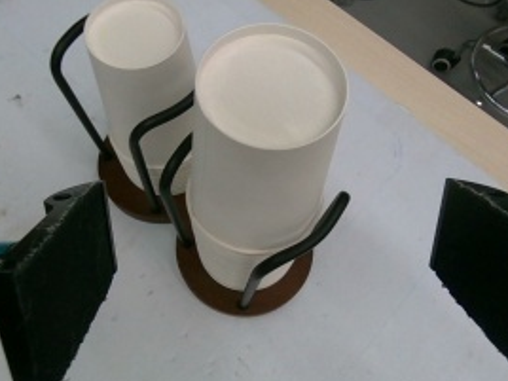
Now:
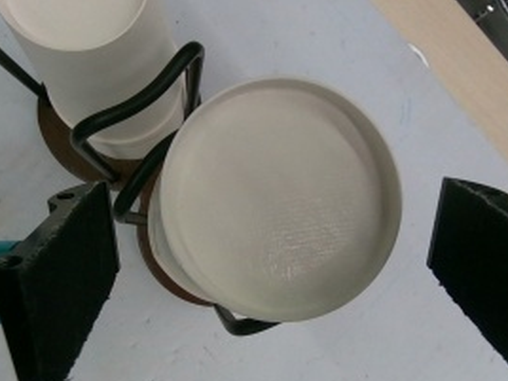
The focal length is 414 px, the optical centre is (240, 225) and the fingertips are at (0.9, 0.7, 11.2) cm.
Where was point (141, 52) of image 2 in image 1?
[177, 78]
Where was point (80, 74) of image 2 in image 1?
[134, 93]
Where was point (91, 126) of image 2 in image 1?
[141, 128]
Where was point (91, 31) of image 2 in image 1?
[146, 56]
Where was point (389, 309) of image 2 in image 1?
[412, 317]
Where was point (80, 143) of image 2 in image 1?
[133, 144]
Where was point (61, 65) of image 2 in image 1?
[121, 84]
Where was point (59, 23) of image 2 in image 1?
[123, 54]
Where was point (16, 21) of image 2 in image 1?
[94, 51]
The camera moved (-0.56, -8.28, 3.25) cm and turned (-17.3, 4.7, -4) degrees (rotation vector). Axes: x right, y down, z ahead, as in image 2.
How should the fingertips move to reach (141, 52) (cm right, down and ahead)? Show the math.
Match in image 1: (177, 78)
Lens distortion: small
Without the rotation = (177, 78) rotated by (17.3, -4.7, 4) degrees = (144, -96)
Parallax in y = -96 - 52 = -148 px
Pixels from centre = -96 - 225 = -321 px
Depth = (focal length * move down - pixels from centre * move ahead) / parallax = (414 * (-8.28) - (-321) * 3.25) / (-148) = (-3427.92 - (-1043.25)) / (-148) = -2384.67 / (-148) = 16.1 cm
Right of the camera = (x - centre x) * depth / focal length = (141 - 240) * 16.1 / 414 = -3.9 cm
Down from the camera = (y - centre y) * depth / focal length = (52 - 225) * 16.1 / 414 = -6.7 cm
Offset = (right, down, depth) - fingertips = (-3.9, -6.7, 16.1) - (0.9, 0.7, 11.2) = (-4.8, -7.4, 4.9) cm
Would closing now pinch that exact spot? no
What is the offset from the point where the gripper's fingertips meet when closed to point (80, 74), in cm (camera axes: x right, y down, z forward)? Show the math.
Match in image 1: (134, 93)
Lens distortion: small
Without the rotation = (134, 93) rotated by (17.3, -4.7, 4) degrees = (92, -81)
Parallax in y = -81 - 74 = -155 px
Pixels from centre = -81 - 225 = -306 px
Depth = (focal length * move down - pixels from centre * move ahead) / parallax = (414 * (-8.28) - (-306) * 3.25) / (-155) = (-3427.92 - (-994.5)) / (-155) = -2433.42 / (-155) = 15.7 cm
Right of the camera = (x - centre x) * depth / focal length = (80 - 240) * 15.7 / 414 = -6.1 cm
Down from the camera = (y - centre y) * depth / focal length = (74 - 225) * 15.7 / 414 = -5.7 cm
Offset = (right, down, depth) - fingertips = (-6.1, -5.7, 15.7) - (0.9, 0.7, 11.2) = (-7.0, -6.4, 4.5) cm
Would closing now pinch that exact spot? no
